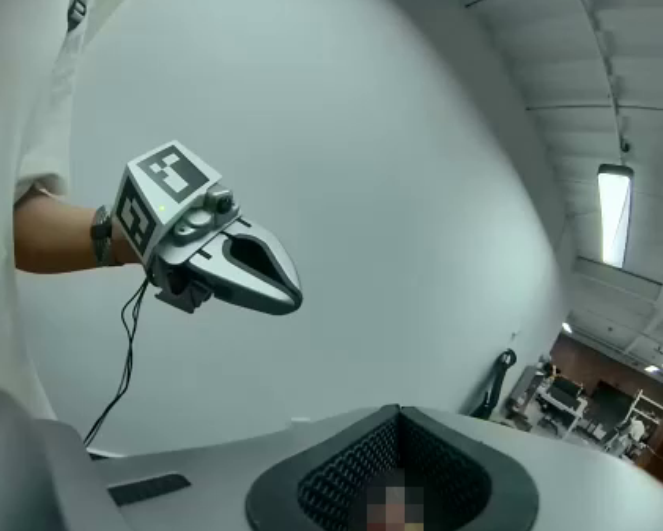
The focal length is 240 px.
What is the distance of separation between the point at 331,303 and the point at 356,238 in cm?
26.8

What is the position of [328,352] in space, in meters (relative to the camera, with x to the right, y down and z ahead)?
(-0.023, 0.367, 0.992)

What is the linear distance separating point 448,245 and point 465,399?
4.990ft

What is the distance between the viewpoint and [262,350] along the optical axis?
88.2 centimetres

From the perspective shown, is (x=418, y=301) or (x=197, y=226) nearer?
(x=197, y=226)

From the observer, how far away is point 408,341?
1.152 meters

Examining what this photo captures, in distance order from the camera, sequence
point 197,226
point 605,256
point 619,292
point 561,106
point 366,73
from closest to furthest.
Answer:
point 197,226, point 366,73, point 561,106, point 605,256, point 619,292

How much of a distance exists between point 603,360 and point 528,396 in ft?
13.195

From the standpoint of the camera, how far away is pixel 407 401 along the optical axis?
4.304ft

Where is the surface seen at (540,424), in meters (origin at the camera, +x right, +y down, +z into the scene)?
(4.742, 3.826, 3.456)

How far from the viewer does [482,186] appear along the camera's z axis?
3.409 feet

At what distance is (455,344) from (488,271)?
52.2 cm

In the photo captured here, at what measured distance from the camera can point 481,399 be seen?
70.95 inches

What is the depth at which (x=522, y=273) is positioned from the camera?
4.685 ft

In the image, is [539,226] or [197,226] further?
[539,226]

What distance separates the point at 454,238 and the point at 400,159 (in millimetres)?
488

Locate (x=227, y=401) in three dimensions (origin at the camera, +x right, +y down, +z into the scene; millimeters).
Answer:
(-440, 520, 878)

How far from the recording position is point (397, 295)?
103.9 centimetres

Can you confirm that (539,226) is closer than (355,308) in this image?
No

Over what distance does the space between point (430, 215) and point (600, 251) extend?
2420 millimetres

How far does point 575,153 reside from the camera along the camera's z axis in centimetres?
98.2

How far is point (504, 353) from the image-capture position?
163.7 cm

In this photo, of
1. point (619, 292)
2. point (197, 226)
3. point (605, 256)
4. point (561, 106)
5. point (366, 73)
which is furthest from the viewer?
point (619, 292)
